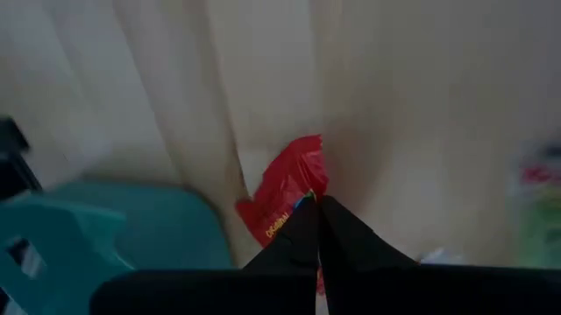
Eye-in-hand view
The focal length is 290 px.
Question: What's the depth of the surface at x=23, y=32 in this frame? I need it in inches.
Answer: 6

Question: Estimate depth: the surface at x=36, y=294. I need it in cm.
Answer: 21

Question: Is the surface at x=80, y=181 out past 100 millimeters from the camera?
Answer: yes

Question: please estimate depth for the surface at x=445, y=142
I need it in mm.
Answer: 109

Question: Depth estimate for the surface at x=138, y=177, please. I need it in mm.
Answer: 182

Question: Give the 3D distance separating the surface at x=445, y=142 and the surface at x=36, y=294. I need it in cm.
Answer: 28

